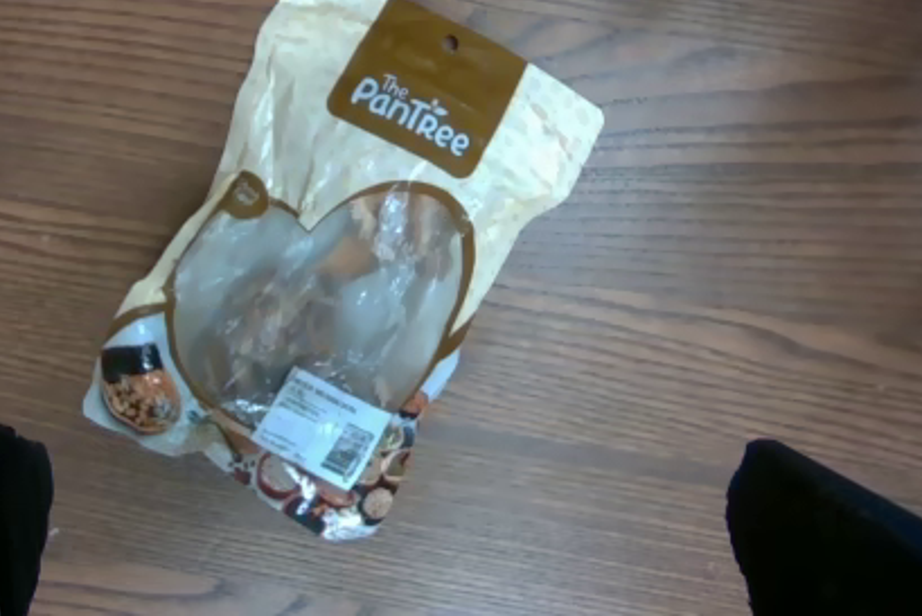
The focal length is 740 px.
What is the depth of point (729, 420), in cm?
33.7
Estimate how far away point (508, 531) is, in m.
0.341
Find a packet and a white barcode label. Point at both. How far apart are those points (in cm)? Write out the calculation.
Packet: pixel (411, 141), depth ≈ 30.7 cm
White barcode label: pixel (321, 427), depth ≈ 30.8 cm
Gap in the image plane ≈ 12.6 cm
Depth gap = 30.8 − 30.7 = 0.1 cm
Distance = √(gap in the image plane² + depth gap²) = √(12.6² + 0.1²) = 12.6 cm
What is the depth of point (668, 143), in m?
0.335
